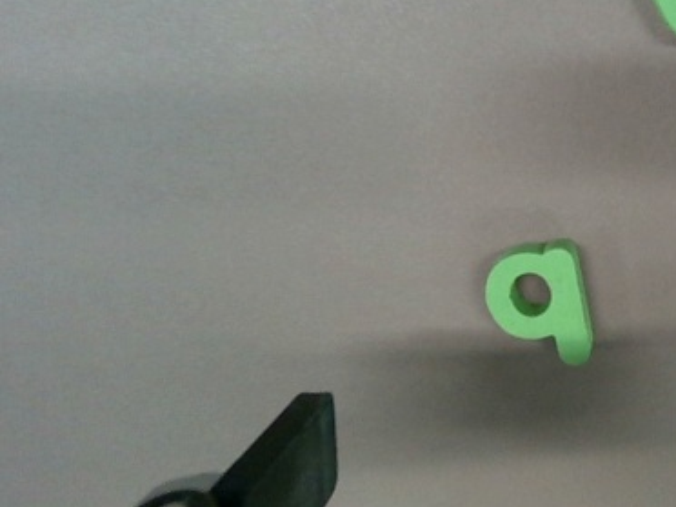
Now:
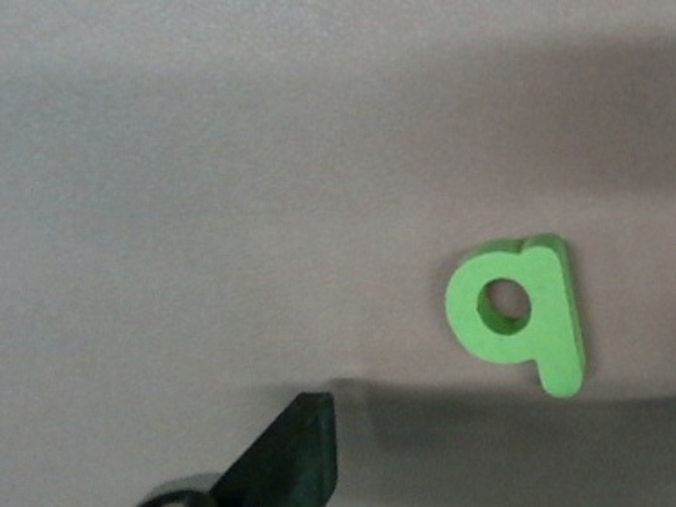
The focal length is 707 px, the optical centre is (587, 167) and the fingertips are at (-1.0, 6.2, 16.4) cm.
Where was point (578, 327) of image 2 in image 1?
[587, 311]
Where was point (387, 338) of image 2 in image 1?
[436, 317]
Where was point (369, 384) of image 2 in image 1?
[419, 351]
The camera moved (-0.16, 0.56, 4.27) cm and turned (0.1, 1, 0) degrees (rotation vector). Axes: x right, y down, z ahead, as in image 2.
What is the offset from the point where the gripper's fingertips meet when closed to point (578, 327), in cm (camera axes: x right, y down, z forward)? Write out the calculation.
Same point in image 1: (587, 311)
Lens distortion: small
Without the rotation = (587, 311) rotated by (-0.1, -1, 0) degrees = (575, 312)
Parallax in y = 312 - 327 = -15 px
Pixels from centre = 312 - 167 = 145 px
Depth = (focal length · move down - pixels from centre · move ahead) / parallax = (707 · 0.56 - 145 · 4.27) / (-15) = (395.92 - 619.15) / (-15) = -223.23 / (-15) = 14.9 cm
Right of the camera = (x - centre x) · depth / focal length = (578 - 587) · 14.9 / 707 = -0.2 cm
Down from the camera = (y - centre y) · depth / focal length = (327 - 167) · 14.9 / 707 = 3.4 cm
Offset = (right, down, depth) - fingertips = (-0.2, 3.4, 14.9) - (-1.0, 6.2, 16.4) = (0.8, -2.8, -1.5) cm
Is that point where the fingertips would close? no
